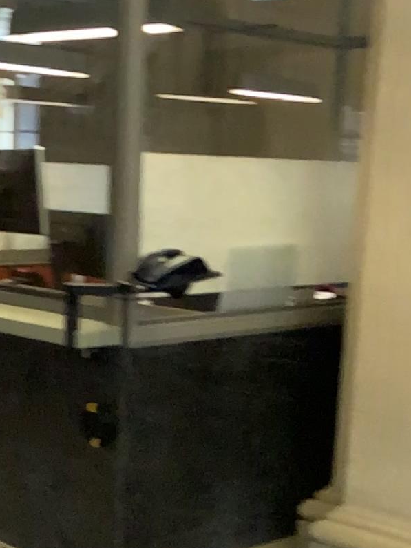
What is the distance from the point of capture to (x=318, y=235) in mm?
4705

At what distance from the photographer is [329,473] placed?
15.4 ft

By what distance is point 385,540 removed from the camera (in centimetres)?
394

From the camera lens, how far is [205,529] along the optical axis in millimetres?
4268

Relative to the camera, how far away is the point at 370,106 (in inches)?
160

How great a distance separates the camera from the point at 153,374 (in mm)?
3996

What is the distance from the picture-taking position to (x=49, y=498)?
4.15 metres

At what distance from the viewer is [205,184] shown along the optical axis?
4.16m

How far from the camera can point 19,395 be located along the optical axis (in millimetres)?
4247

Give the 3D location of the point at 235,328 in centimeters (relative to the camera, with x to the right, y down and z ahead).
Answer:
(12, 21, 427)
